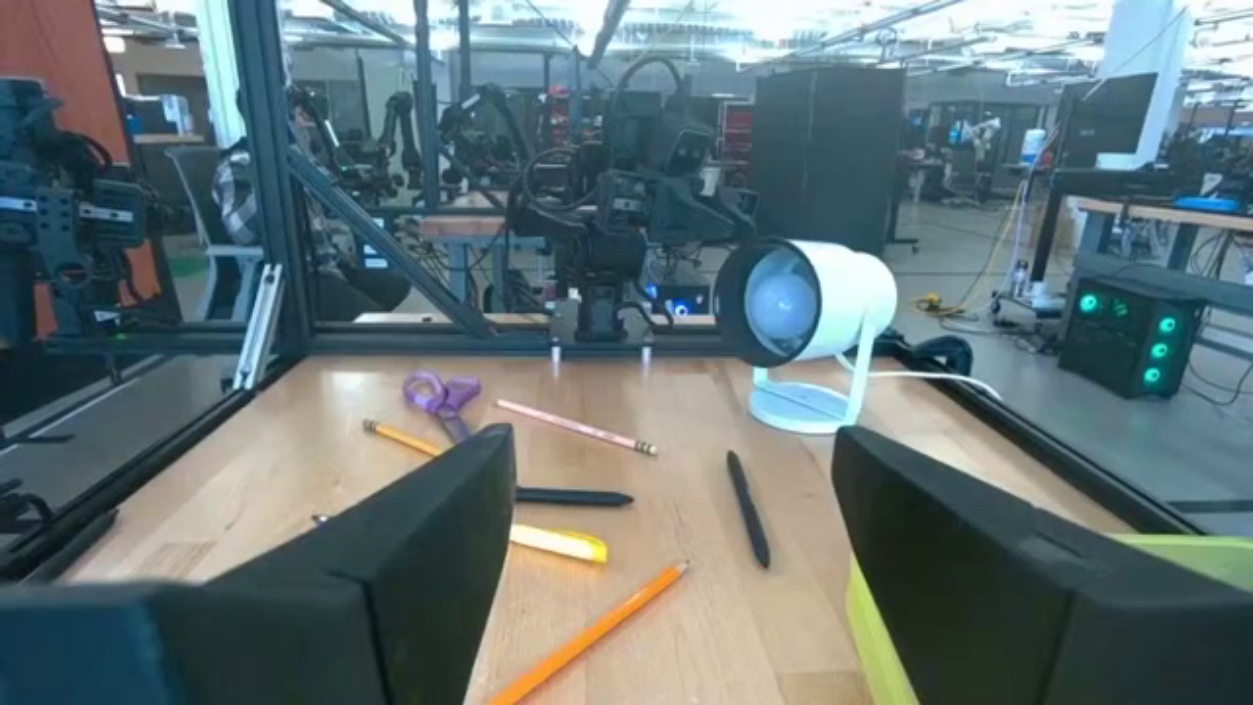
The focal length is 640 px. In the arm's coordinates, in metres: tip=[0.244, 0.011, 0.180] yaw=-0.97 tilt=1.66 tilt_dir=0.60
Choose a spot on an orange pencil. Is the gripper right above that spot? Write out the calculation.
Orange pencil: pixel (537, 674)
Where the gripper would land: below the picture
Offset right in the picture ~ -0.050 m
Offset up in the picture ~ 0.148 m
Picture right, in the arm's axes = (cos(yaw), sin(yaw)) = (cos(-0.97), sin(-0.97)) = (0.565, -0.825)
Picture up, in the arm's axes = (-sin(yaw), cos(yaw)) = (0.825, 0.565)
Move = offset right * picture right + offset up * picture up = -0.050 * (0.565, -0.825) + 0.148 * (0.825, 0.565) = (0.094, 0.125) m
Target = tip + move = (0.244, 0.011) + (0.094, 0.125) = (0.338, 0.136) m
Distance to move = sqrt(0.094**2 + 0.125**2) = 0.156 m
Lined up (within 0.02 m)? 0.156 >= 0.02, so no
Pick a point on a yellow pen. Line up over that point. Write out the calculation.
Yellow pen: pixel (572, 545)
Where the gripper would land: below the picture
Offset right in the picture ~ -0.040 m
Offset up in the picture ~ 0.243 m
Picture right, in the arm's axes = (cos(yaw), sin(yaw)) = (cos(-0.97), sin(-0.97)) = (0.565, -0.825)
Picture up, in the arm's axes = (-sin(yaw), cos(yaw)) = (0.825, 0.565)
Move = offset right * picture right + offset up * picture up = -0.040 * (0.565, -0.825) + 0.243 * (0.825, 0.565) = (0.178, 0.170) m
Target = tip + move = (0.244, 0.011) + (0.178, 0.170) = (0.422, 0.181) m
Distance to move = sqrt(0.178**2 + 0.170**2) = 0.246 m
Lined up to begin with (within 0.02 m)? 0.246 >= 0.02, so no
